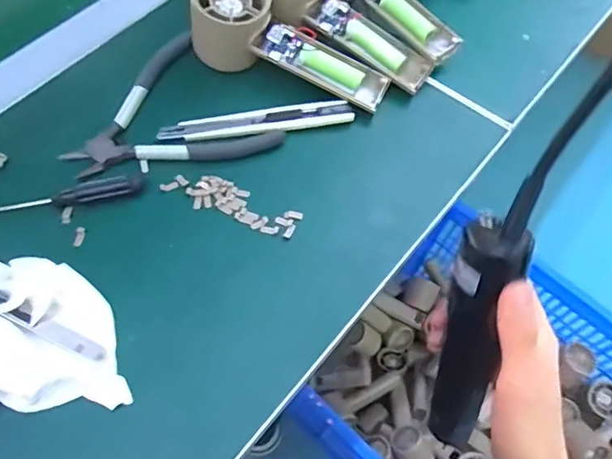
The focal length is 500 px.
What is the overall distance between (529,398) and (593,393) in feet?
2.044

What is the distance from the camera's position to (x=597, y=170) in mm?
1198

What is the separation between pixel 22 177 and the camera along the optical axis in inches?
14.19

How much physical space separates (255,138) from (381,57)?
4.66 inches

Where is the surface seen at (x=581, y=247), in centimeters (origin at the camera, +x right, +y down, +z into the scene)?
(63.2, 4.2, 117.7)

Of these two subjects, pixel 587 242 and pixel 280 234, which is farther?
pixel 587 242

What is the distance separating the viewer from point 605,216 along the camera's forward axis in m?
1.175

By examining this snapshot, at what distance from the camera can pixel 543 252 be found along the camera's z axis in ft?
3.922

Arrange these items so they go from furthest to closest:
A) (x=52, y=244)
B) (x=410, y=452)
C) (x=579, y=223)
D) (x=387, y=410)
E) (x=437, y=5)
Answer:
(x=579, y=223) > (x=387, y=410) > (x=410, y=452) > (x=437, y=5) > (x=52, y=244)

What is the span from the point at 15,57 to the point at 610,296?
1.247 m

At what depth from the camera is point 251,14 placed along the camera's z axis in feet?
1.187

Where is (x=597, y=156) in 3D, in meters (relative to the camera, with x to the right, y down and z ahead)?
(0.685, -0.173, 1.205)

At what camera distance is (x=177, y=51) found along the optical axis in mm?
389

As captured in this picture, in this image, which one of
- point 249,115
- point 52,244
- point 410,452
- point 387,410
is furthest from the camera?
point 387,410

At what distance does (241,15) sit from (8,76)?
0.199 m

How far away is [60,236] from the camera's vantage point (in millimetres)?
319

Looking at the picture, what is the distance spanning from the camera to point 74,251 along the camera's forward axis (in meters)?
0.319

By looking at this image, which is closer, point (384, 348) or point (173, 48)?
point (173, 48)

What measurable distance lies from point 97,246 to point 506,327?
255 millimetres

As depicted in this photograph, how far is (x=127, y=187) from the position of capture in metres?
0.331

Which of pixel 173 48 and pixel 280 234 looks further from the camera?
pixel 173 48

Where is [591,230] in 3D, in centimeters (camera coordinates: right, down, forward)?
(65.3, 0.3, 117.5)

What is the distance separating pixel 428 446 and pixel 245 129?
660 mm
